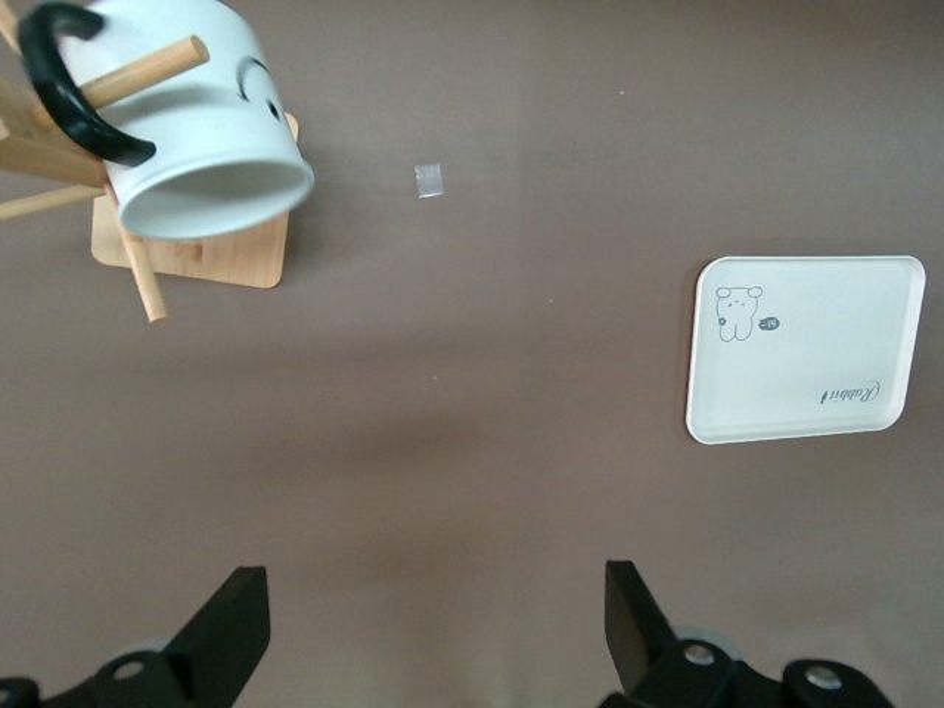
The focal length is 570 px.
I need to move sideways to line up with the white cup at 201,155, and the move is 10.9 cm to the left.
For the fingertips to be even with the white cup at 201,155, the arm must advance 9.4 cm.
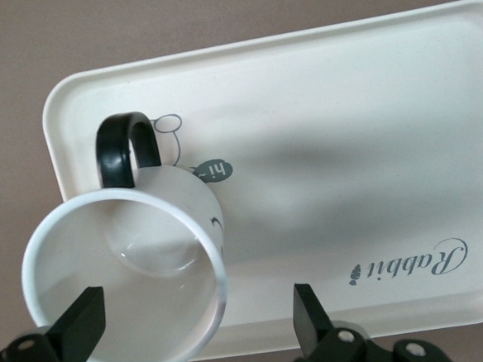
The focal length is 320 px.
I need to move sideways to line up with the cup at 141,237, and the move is 4.8 cm to the left.
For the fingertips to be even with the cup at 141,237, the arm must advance 7.1 cm.
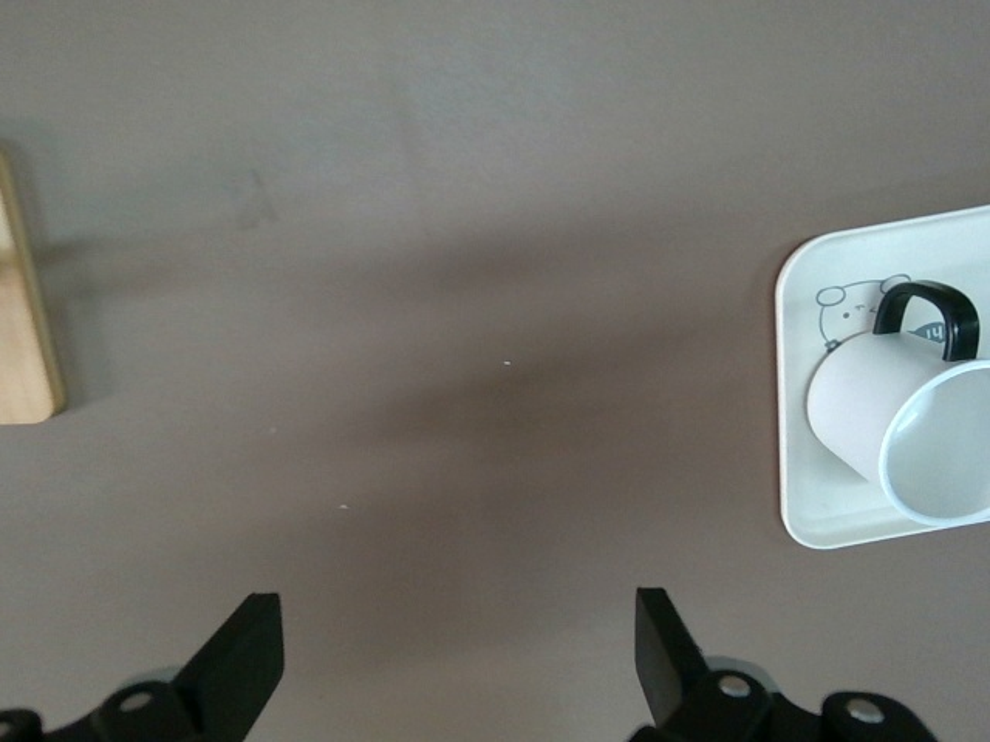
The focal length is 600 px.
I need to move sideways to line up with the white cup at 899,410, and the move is 21.4 cm to the right.
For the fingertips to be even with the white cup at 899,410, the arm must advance 14.3 cm.
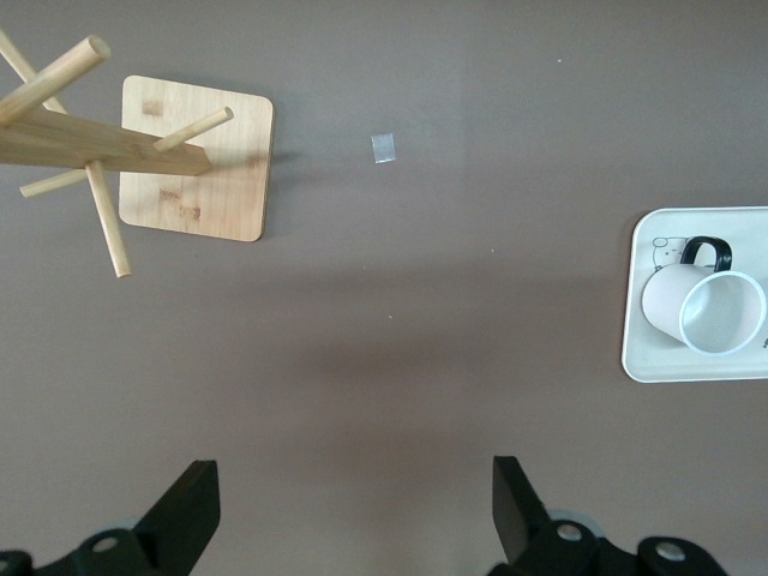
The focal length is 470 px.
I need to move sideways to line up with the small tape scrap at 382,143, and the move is 0.3 cm to the right.
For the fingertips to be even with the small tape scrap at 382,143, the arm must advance 37.9 cm.
